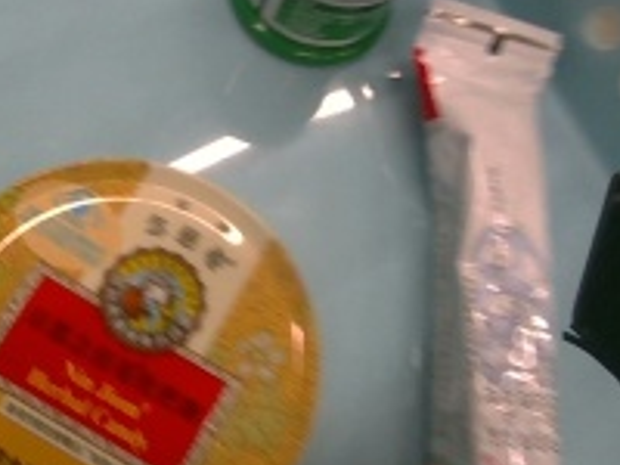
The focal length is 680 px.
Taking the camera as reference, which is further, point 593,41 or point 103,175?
point 593,41

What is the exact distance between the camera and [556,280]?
161 mm

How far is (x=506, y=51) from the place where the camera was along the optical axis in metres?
0.16

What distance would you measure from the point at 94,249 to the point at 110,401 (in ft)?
0.08

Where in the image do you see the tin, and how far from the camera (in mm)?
[113, 364], 107 mm

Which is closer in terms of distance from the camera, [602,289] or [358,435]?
[602,289]

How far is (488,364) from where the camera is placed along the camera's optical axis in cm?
13.0

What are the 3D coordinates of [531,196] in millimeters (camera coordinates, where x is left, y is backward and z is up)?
(-44, -146, 7)

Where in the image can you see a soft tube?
(491, 314)

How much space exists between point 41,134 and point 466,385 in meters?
0.10

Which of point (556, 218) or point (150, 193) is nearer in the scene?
point (150, 193)

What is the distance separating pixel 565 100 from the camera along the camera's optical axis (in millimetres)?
171

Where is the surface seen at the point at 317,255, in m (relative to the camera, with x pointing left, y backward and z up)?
(-0.001, -0.148, -0.005)

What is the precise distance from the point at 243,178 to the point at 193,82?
25 mm

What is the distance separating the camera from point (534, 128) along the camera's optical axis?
0.15 m

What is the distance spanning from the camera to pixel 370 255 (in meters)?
0.15

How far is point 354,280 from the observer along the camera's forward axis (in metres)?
0.15

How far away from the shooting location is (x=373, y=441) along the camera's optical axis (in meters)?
0.14

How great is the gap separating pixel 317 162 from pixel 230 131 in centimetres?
2.1
